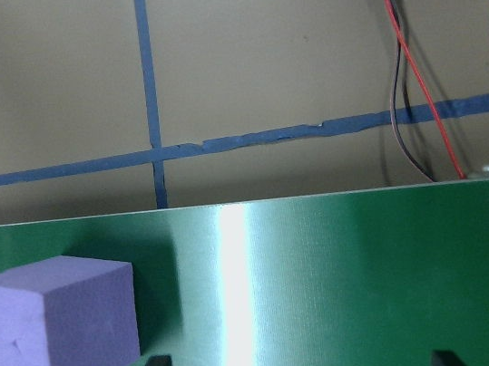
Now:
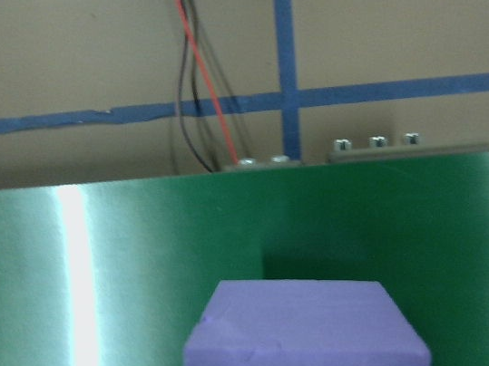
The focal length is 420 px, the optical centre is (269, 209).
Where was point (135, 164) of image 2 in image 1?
[346, 173]
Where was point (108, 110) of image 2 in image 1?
[320, 124]
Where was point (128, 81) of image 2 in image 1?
[339, 95]
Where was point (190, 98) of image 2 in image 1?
[402, 106]
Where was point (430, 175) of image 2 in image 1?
out of view
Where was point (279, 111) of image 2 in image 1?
out of view
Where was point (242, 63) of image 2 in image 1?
[458, 67]
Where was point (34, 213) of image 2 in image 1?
[282, 222]
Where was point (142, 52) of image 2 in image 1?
[353, 67]
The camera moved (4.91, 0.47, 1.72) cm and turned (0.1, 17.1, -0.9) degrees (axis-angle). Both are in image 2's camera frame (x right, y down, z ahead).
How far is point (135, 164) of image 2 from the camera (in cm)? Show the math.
In image 1: (346, 173)
Lens distortion: small
Without the rotation = (346, 173) rotated by (-0.1, -17.1, 0.9) degrees = (220, 174)
Disparity in x = 220 − 135 = 85 px
Pixels from centre = 220 − 269 = -49 px
Depth = (focal length × move right − pixels from centre × move ahead) ÷ disparity = (420 × 4.91 − (-49) × 1.72) ÷ 85 = (2062.2 − (-84.28)) ÷ 85 = 2146.48 ÷ 85 = 25.3 cm
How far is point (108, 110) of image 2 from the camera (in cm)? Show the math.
In image 1: (320, 124)
Lens distortion: small
Without the rotation = (320, 124) rotated by (-0.1, -17.1, 0.9) degrees = (195, 124)
Disparity in x = 195 − 108 = 87 px
Pixels from centre = 195 − 269 = -74 px
Depth = (focal length × move right − pixels from centre × move ahead) ÷ disparity = (420 × 4.91 − (-74) × 1.72) ÷ 87 = (2062.2 − (-127.28)) ÷ 87 = 2189.48 ÷ 87 = 25.2 cm
